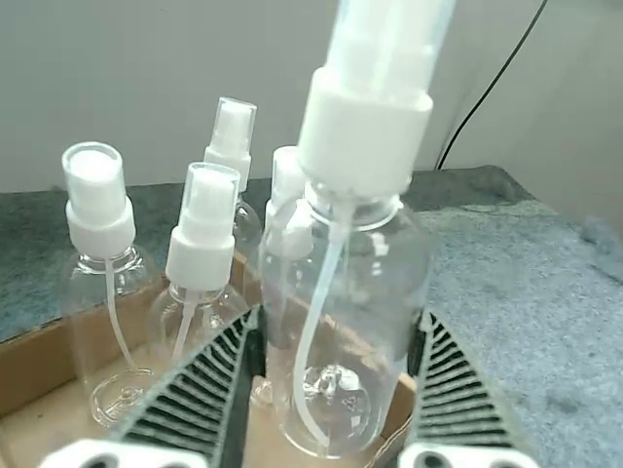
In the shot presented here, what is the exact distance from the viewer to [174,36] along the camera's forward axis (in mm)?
364

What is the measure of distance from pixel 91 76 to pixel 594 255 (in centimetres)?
47.0

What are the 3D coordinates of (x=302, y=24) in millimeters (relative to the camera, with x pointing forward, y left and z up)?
(393, 18, 187)

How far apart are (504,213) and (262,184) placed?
0.840ft

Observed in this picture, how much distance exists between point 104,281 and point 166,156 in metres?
0.267

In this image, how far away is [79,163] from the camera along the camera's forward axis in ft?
0.474

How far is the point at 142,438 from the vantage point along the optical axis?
79 mm

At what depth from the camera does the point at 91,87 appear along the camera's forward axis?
36.4cm

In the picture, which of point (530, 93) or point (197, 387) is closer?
point (197, 387)

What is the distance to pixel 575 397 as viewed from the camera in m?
0.271

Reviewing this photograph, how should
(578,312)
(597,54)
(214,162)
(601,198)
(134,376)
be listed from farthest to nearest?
1. (601,198)
2. (597,54)
3. (578,312)
4. (134,376)
5. (214,162)

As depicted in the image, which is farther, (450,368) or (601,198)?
(601,198)

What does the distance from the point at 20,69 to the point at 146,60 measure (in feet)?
0.306

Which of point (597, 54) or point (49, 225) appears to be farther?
point (597, 54)

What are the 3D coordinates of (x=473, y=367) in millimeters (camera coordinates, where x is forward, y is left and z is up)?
(99, -34, -30)

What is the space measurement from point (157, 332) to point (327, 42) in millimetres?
329

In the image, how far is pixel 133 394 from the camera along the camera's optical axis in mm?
235

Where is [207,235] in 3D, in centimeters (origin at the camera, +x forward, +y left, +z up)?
(14.8, 3.9, 0.0)

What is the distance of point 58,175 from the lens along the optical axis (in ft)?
1.291

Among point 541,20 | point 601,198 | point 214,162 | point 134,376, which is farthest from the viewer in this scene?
point 601,198

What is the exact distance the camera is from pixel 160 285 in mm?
193

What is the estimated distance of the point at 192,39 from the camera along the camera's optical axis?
1.213 feet

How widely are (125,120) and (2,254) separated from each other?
0.147m
